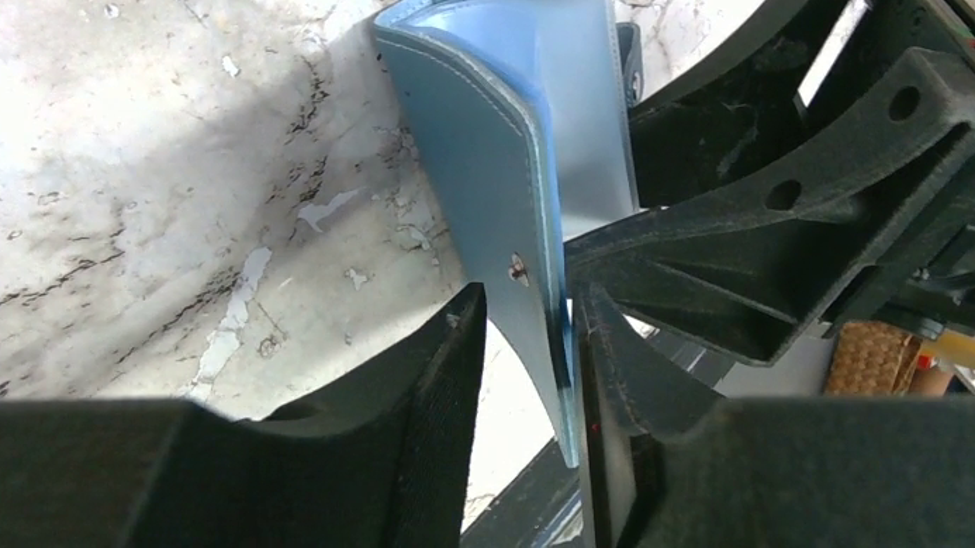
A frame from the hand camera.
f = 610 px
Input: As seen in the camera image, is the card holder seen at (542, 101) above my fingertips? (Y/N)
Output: Y
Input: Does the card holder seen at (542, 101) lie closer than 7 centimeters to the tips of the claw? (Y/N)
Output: Y
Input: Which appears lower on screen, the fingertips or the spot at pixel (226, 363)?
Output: the spot at pixel (226, 363)
